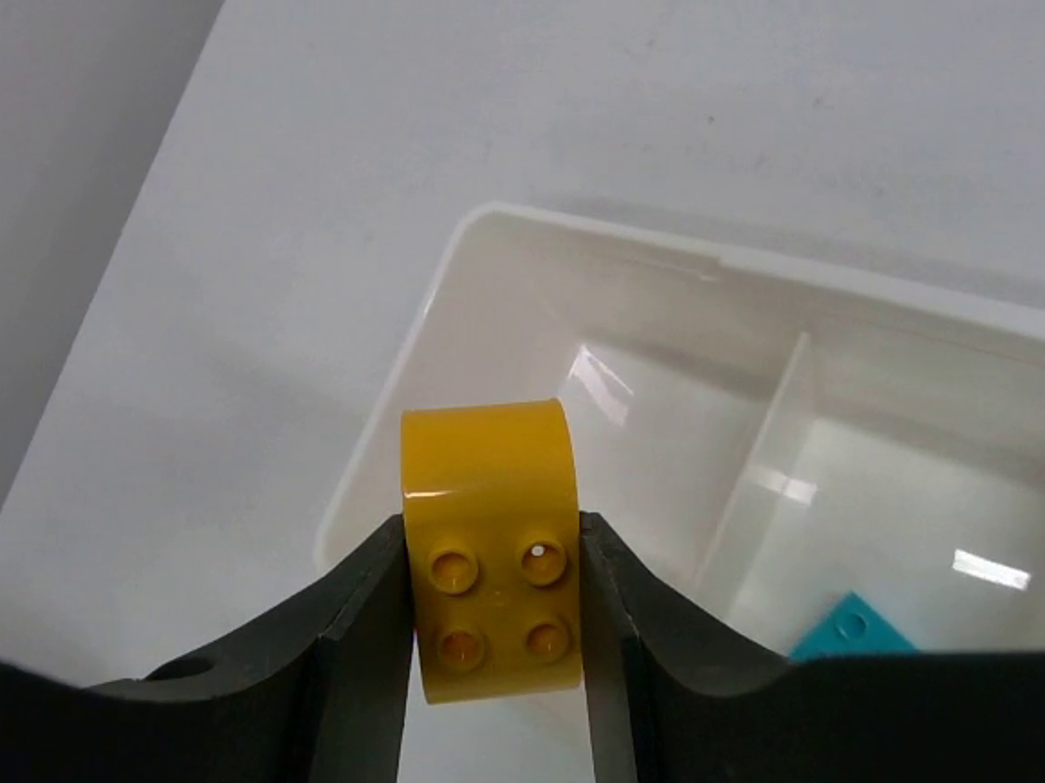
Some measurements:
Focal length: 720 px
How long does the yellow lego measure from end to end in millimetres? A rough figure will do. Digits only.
54
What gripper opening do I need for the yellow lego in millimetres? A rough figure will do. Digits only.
30
